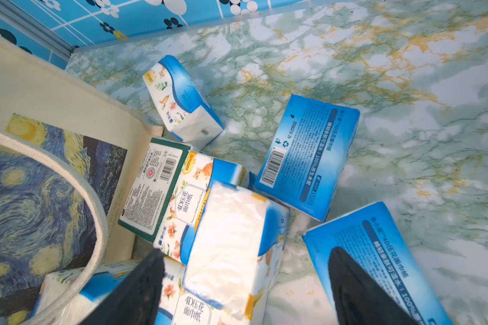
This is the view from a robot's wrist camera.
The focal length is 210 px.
Operator: If a cloth is pulled across the picture starting from the left edge, which gets covered first: the blue barcode pack @ (299, 174) or the blue-and-white tissue pack @ (192, 122)?
1: the blue barcode pack
2: the blue-and-white tissue pack
Robot: 2
Operator: If this photo were turned upside down, which would then appear lower in it: the blue-and-white tissue pack @ (192, 122) or the blue barcode pack @ (299, 174)?
1: the blue barcode pack
2: the blue-and-white tissue pack
Robot: 2
Operator: From this camera angle, which side of the blue barcode pack @ (299, 174) should you search to find the blue-and-white tissue pack @ (192, 122): right or left?
1: right
2: left
Robot: 2
